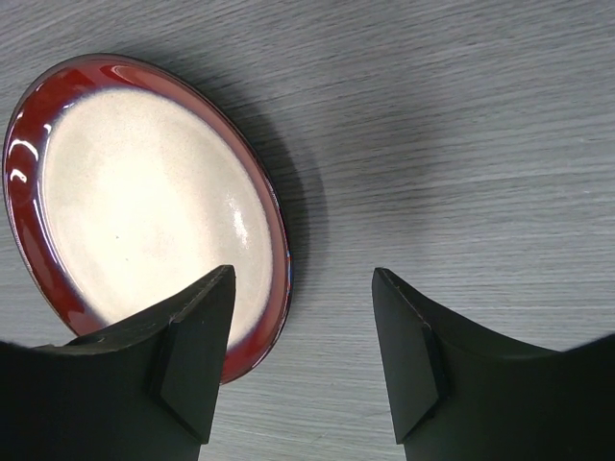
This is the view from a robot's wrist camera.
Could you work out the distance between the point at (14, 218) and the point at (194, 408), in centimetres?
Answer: About 22.8 centimetres.
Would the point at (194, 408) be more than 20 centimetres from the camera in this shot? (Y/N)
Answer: N
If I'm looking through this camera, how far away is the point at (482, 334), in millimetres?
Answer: Its depth is about 81 millimetres.
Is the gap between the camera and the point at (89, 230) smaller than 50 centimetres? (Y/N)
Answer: Y
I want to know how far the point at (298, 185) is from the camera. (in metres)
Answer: Depth: 0.194 metres.
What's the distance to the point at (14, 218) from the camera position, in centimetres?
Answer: 24.6 centimetres.
